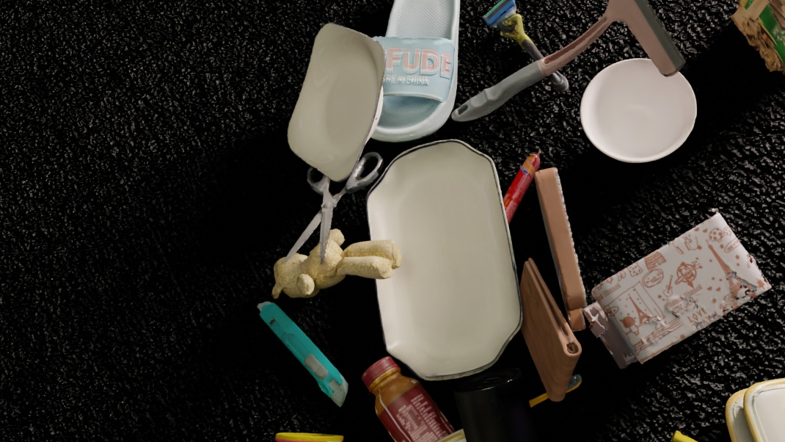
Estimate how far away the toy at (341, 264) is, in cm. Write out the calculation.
Opposite edges: (273, 275), (396, 244)
True size across the view ≈ 14.0 cm
Size in the image = √((396 - 273)² + (275 - 244)²) = 127 px
Focal length ≈ 670 px
Depth = focal length × true size / size in the image = 670 × 14.0 / 127 = 73.9 cm
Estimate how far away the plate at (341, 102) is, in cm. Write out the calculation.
Opposite edges: (361, 32), (318, 170)
True size across the view ≈ 16.8 cm
Size in the image = √((361 - 318)² + (170 - 32)²) = 145 px
Depth = focal length × true size / size in the image = 670 × 16.8 / 145 = 77.6 cm
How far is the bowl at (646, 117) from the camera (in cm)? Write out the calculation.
Opposite edges: (580, 110), (697, 110)
True size across the view ≈ 12.8 cm
Size in the image = 697 - 580 = 117 px
Depth = focal length × true size / size in the image = 670 × 12.8 / 117 = 73.3 cm
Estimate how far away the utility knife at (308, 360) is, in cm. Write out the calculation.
Opposite edges: (263, 302), (345, 399)
True size across the view ≈ 14.5 cm
Size in the image = √((345 - 263)² + (399 - 302)²) = 127 px
Depth = focal length × true size / size in the image = 670 × 14.5 / 127 = 76.5 cm
